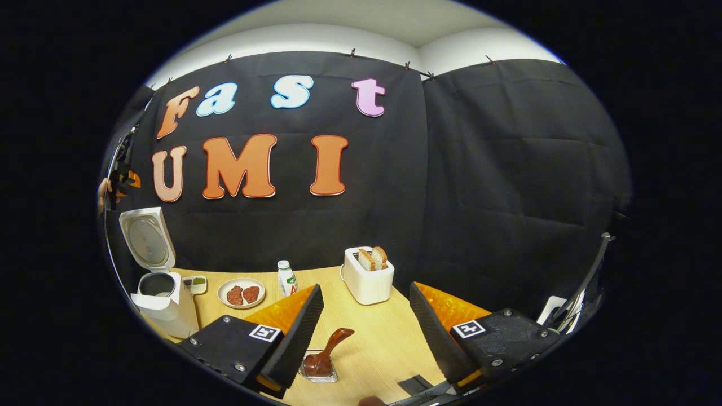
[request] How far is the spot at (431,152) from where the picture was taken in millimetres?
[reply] 874mm
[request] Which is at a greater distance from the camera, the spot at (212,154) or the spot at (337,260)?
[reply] the spot at (337,260)
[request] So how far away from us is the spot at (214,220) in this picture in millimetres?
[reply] 616mm
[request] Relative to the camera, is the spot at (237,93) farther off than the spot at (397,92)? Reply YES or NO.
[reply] NO
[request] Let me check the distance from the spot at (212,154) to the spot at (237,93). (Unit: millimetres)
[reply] 342mm
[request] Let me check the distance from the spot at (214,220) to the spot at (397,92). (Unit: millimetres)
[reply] 1179mm
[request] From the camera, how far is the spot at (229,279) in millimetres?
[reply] 576mm
